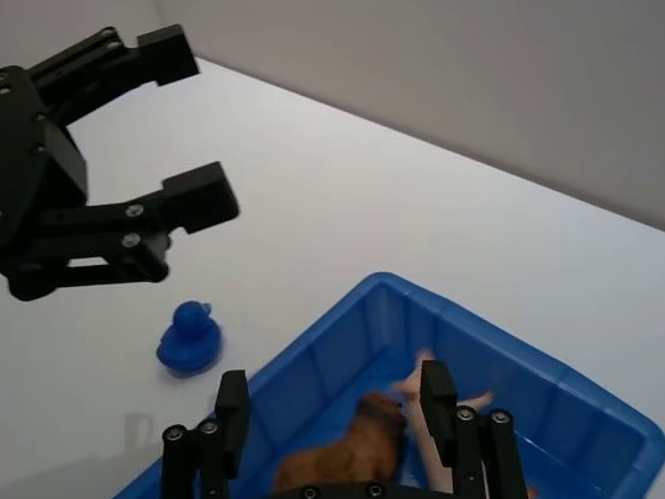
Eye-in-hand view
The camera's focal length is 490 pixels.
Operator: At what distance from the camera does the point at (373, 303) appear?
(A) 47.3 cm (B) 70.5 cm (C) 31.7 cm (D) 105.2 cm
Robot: C
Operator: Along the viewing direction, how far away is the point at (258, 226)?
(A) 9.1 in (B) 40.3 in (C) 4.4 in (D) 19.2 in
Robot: D
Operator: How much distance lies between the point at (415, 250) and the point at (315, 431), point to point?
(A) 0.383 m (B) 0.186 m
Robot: B
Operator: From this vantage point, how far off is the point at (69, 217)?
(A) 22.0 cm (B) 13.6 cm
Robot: B
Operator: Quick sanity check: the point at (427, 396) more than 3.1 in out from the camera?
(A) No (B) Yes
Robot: B
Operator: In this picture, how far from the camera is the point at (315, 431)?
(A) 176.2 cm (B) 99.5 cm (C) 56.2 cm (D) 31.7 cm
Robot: D
